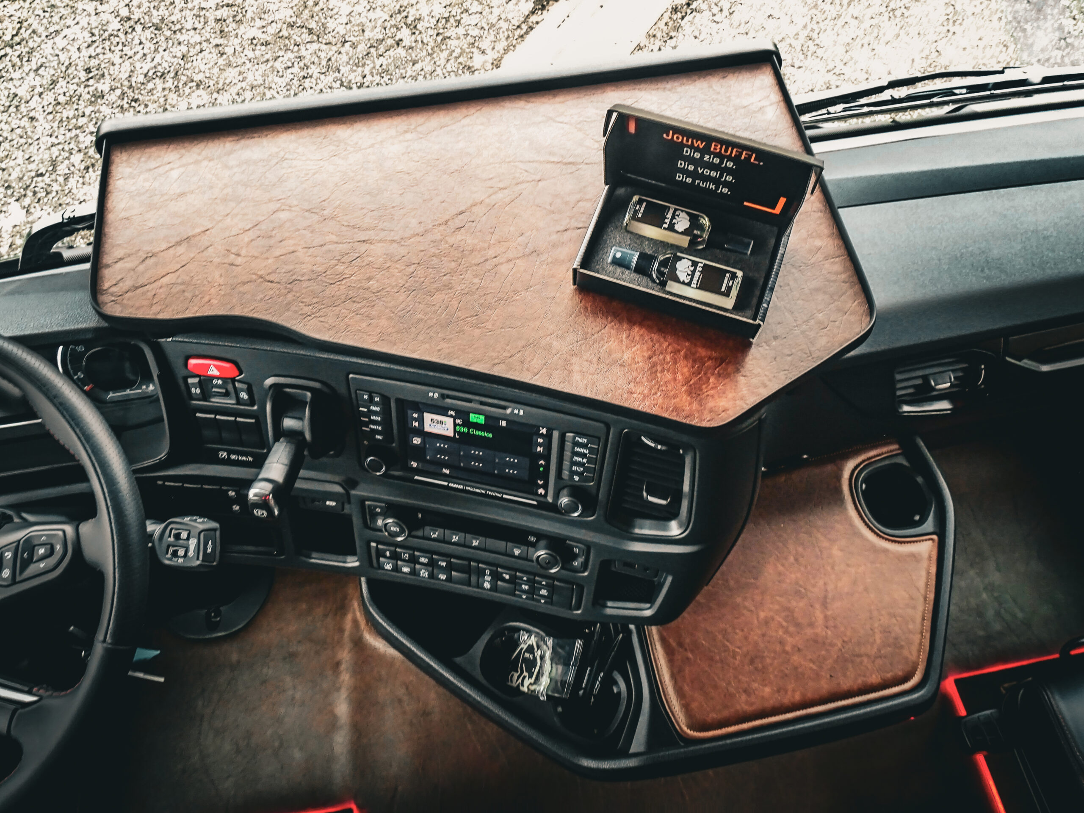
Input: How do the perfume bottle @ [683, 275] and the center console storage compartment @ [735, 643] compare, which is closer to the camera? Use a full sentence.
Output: Of the two, the perfume bottle @ [683, 275] and the center console storage compartment @ [735, 643], the one nearest the camera is the perfume bottle.
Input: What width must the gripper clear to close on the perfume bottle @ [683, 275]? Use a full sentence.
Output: The span of the perfume bottle @ [683, 275] from edge to edge is 3.5 cm.
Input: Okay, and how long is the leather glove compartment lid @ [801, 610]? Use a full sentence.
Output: The physical length of the leather glove compartment lid @ [801, 610] comes to roughly 43.2 cm.
